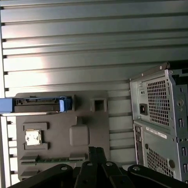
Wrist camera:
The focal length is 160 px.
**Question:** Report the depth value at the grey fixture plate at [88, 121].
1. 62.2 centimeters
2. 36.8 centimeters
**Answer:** 2. 36.8 centimeters

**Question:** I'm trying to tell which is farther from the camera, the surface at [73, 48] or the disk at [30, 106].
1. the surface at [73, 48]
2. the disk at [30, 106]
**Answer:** 1. the surface at [73, 48]

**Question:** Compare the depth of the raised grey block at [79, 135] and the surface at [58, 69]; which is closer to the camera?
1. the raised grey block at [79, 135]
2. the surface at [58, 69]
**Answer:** 1. the raised grey block at [79, 135]

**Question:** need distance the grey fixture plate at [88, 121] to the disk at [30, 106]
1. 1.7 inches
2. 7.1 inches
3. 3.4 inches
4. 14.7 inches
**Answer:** 2. 7.1 inches

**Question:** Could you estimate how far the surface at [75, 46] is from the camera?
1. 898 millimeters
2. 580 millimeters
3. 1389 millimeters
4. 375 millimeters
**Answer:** 4. 375 millimeters

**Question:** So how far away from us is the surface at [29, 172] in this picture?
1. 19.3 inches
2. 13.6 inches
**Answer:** 2. 13.6 inches

